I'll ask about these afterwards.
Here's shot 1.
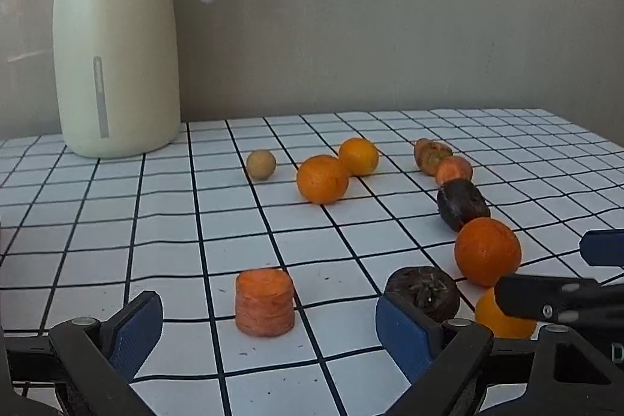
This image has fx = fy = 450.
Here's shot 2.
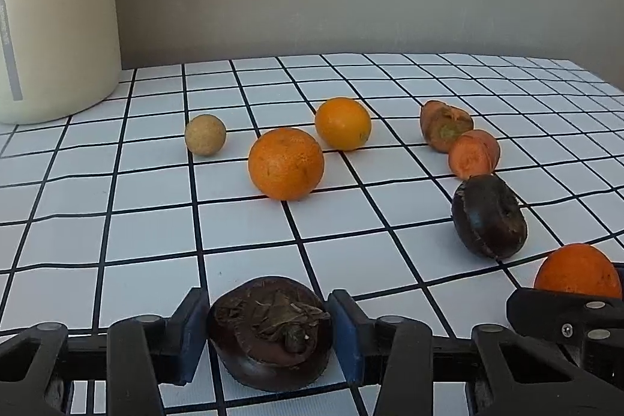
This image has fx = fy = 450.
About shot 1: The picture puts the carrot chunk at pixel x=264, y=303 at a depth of 20.8 cm.
